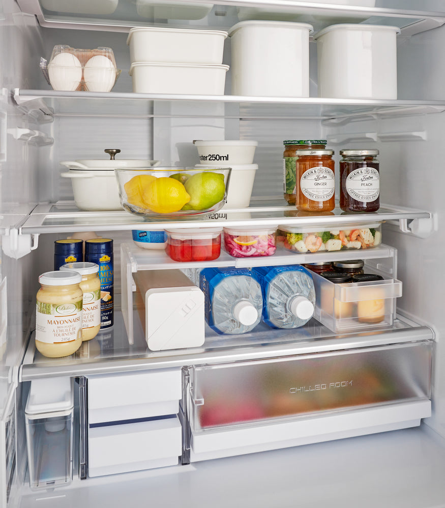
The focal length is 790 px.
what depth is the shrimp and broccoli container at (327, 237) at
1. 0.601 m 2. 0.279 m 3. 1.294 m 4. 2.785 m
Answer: 3. 1.294 m
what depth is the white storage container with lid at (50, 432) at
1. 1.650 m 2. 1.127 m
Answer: 2. 1.127 m
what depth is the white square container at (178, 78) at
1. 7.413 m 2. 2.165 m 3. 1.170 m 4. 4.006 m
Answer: 3. 1.170 m
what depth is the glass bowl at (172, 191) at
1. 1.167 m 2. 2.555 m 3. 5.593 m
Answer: 1. 1.167 m
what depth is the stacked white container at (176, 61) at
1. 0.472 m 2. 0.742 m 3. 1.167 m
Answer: 3. 1.167 m
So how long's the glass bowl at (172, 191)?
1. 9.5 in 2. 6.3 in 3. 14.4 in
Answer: 2. 6.3 in
